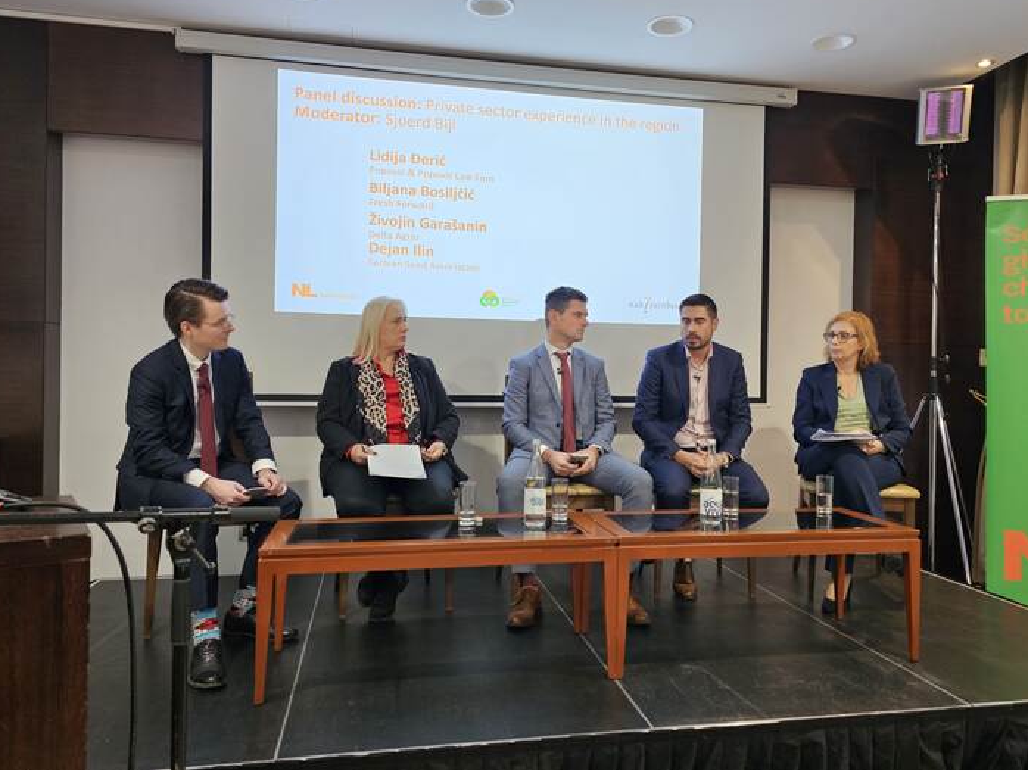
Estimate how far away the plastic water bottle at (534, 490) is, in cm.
218.4
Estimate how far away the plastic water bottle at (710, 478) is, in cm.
227.5
